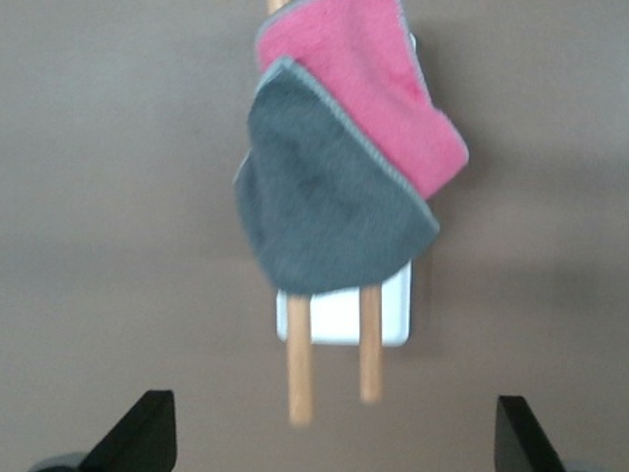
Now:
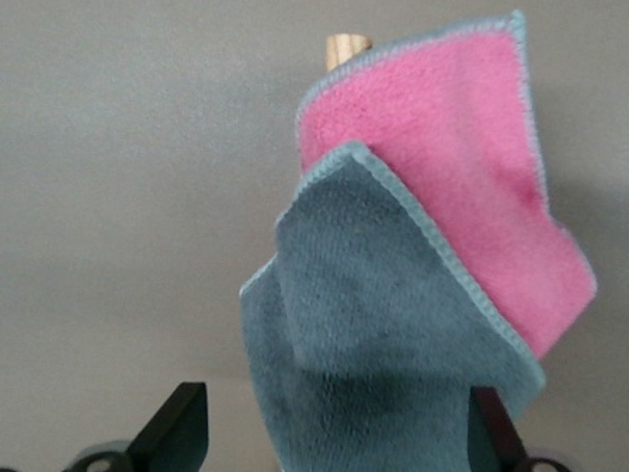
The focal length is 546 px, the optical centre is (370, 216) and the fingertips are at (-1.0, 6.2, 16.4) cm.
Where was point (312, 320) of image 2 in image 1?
[270, 171]
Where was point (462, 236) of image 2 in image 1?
[359, 113]
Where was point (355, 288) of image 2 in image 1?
[295, 148]
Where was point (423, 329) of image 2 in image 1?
[339, 172]
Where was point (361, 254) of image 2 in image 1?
[296, 126]
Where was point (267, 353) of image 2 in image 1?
[251, 207]
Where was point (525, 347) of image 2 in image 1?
[409, 185]
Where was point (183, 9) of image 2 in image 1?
out of view
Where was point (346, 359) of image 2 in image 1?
[293, 193]
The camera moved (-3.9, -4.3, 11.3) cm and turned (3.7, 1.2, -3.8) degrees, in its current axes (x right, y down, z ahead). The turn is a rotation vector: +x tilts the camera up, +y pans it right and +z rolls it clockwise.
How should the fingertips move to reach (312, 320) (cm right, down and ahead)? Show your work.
Match in image 1: (270, 171)
Lens distortion: small
Corrected for the turn = (270, 171) rotated by (-3.7, -1.2, 3.8) degrees = (261, 199)
Disparity in y = 199 - 320 = -121 px
Pixels from centre = 199 - 216 = -17 px
Depth = (focal length * move down - pixels from centre * move ahead) / disparity = (546 * (-4.3) - (-17) * 11.3) / (-121) = (-2347.8 - (-192.1)) / (-121) = -2155.7 / (-121) = 17.8 cm
Right of the camera = (x - centre x) * depth / focal length = (312 - 370) * 17.8 / 546 = -1.9 cm
Down from the camera = (y - centre y) * depth / focal length = (320 - 216) * 17.8 / 546 = 3.4 cm
From the fingertips = (right, down, depth) - fingertips = (-1.9, 3.4, 17.8) - (-1.0, 6.2, 16.4) = (-0.9, -2.8, 1.4) cm
Between the fingers? no
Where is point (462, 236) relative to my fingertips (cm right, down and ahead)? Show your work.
Match in image 1: (359, 113)
Lens distortion: small
Corrected for the turn = (359, 113) rotated by (-3.7, -1.2, 3.8) degrees = (353, 148)
Disparity in x = 353 - 462 = -109 px
Pixels from centre = 353 - 370 = -17 px
Depth = (focal length * move right - pixels from centre * move ahead) / disparity = (546 * (-3.9) - (-17) * 11.3) / (-109) = (-2129.4 - (-192.1)) / (-109) = -1937.3 / (-109) = 17.8 cm
Right of the camera = (x - centre x) * depth / focal length = (462 - 370) * 17.8 / 546 = 3.0 cm
Down from the camera = (y - centre y) * depth / focal length = (236 - 216) * 17.8 / 546 = 0.7 cm
From the fingertips = (right, down, depth) - fingertips = (3.0, 0.7, 17.8) - (-1.0, 6.2, 16.4) = (4.0, -5.5, 1.4) cm
Between the fingers? no
